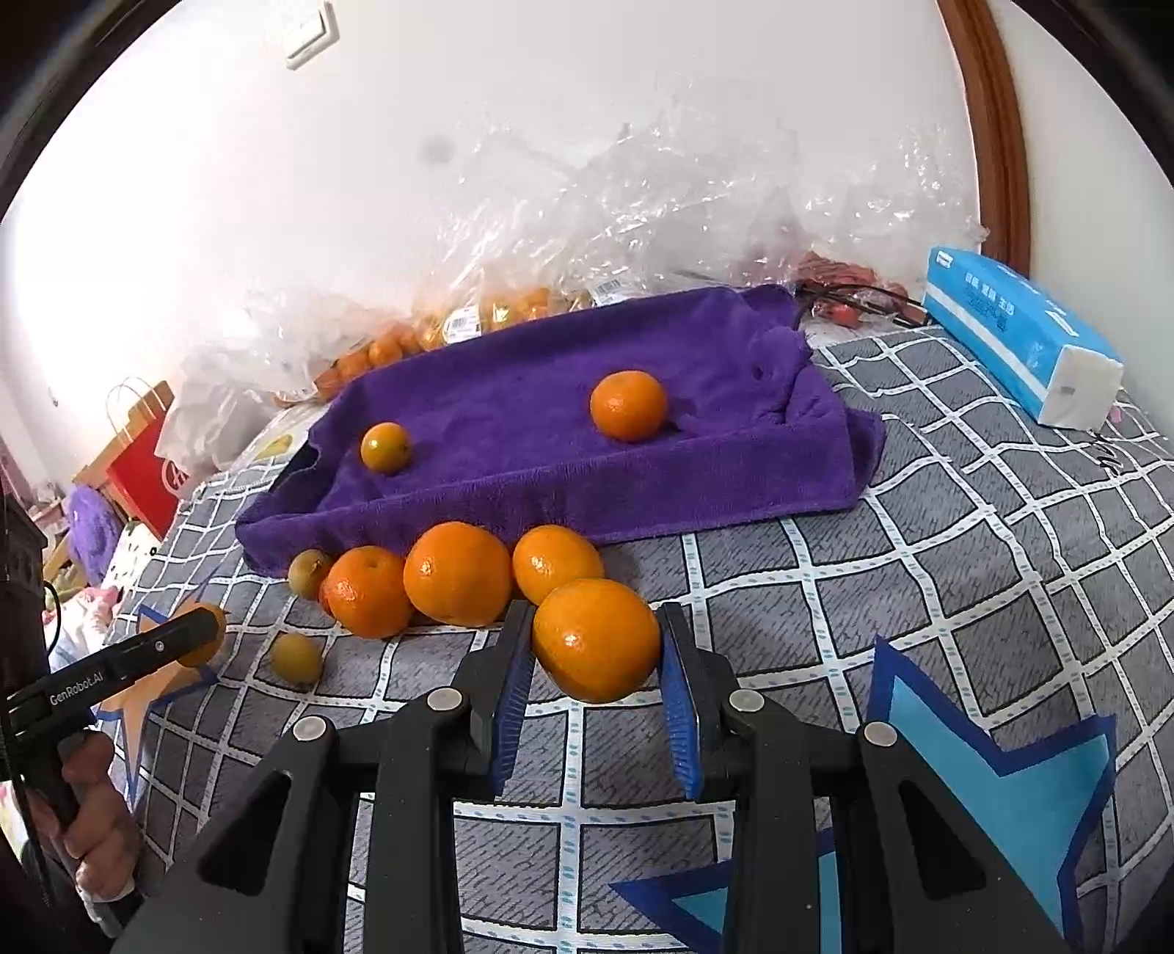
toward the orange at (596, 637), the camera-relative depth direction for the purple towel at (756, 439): closer
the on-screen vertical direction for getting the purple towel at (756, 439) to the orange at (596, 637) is down
